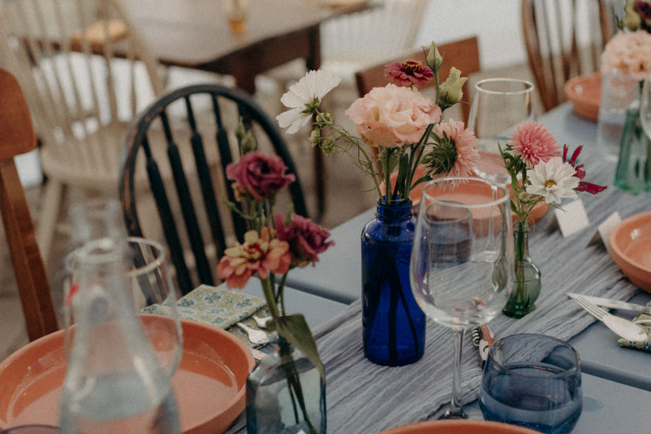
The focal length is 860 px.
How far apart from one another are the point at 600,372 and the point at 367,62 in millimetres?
2276

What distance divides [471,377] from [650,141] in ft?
2.23

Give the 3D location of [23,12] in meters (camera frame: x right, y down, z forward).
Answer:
(-0.71, -0.48, 2.07)

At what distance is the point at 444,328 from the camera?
1.03 metres

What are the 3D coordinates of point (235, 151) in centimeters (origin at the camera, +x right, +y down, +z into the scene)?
(-22, -17, 218)

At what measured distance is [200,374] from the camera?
37.9 inches

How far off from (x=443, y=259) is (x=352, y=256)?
1.65 feet

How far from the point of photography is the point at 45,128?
225 cm

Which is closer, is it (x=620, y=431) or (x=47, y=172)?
(x=620, y=431)

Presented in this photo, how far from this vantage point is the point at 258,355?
0.97 m

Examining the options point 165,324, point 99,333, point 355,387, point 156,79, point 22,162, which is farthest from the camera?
point 22,162

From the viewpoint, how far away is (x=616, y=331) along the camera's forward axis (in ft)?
3.23

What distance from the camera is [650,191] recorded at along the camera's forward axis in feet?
4.68

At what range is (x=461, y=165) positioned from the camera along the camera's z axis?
2.91ft

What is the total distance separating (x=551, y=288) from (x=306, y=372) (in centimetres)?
47

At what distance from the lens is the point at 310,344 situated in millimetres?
725

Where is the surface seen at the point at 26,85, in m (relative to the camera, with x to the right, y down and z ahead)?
(-0.72, -0.32, 2.13)

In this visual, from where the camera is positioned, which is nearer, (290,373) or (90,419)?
(90,419)

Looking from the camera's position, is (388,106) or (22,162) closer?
(388,106)

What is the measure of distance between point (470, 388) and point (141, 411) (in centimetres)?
44

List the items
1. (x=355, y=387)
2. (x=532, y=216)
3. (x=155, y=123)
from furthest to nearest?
(x=155, y=123), (x=532, y=216), (x=355, y=387)

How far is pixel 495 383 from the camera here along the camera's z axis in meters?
0.83

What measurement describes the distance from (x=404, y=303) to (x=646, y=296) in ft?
1.23
